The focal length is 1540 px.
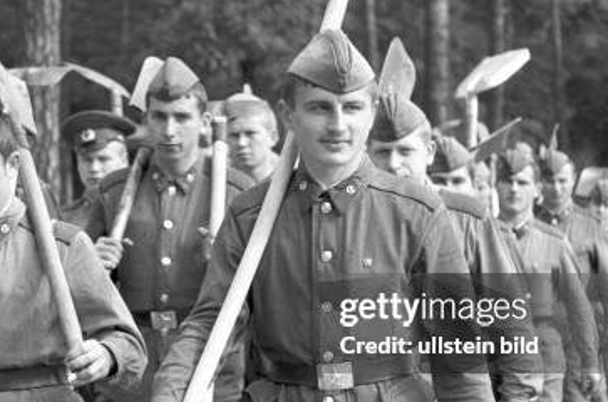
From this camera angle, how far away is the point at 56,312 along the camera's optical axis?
167 inches

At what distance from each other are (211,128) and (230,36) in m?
15.6

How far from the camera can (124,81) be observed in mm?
23047

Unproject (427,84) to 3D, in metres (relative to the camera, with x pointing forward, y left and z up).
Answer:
(17.28, -1.38, 1.30)

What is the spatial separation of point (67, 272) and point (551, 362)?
3.24m

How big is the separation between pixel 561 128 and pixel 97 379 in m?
32.0

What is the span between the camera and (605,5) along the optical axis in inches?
1384

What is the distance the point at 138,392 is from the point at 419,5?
73.3 ft

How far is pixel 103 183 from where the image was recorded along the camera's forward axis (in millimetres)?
6560

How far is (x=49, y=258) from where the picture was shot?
13.7ft

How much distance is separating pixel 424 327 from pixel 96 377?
0.88 metres

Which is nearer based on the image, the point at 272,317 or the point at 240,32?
the point at 272,317

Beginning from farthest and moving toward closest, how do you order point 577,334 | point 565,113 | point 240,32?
1. point 565,113
2. point 240,32
3. point 577,334

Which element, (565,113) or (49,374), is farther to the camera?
(565,113)

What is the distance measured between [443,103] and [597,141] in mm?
24368

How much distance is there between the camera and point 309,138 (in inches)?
152

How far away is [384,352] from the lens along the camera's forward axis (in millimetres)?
3813

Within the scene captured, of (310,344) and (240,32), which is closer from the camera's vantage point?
(310,344)

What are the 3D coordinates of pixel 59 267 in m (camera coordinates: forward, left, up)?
(4.18, 0.67, -0.18)

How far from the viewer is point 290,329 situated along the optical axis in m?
3.84

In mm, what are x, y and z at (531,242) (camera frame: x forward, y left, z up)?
(7464, -1092, -197)

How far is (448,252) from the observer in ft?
12.7

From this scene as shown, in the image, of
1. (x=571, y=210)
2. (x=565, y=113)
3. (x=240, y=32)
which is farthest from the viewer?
(x=565, y=113)
